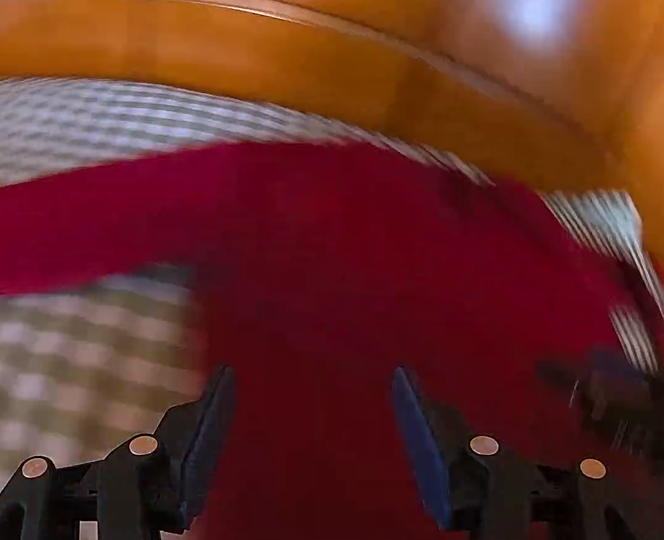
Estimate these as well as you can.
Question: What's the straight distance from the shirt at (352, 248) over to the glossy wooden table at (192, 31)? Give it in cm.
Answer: roughly 37.8 cm

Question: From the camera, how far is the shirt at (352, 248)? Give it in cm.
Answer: roughly 27.3 cm

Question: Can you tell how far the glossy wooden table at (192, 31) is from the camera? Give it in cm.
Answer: roughly 40.5 cm

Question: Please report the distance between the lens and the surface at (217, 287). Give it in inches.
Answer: roughly 8.9 in

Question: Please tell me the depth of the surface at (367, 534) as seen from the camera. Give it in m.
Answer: roughly 0.151 m

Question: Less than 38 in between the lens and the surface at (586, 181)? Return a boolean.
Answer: true

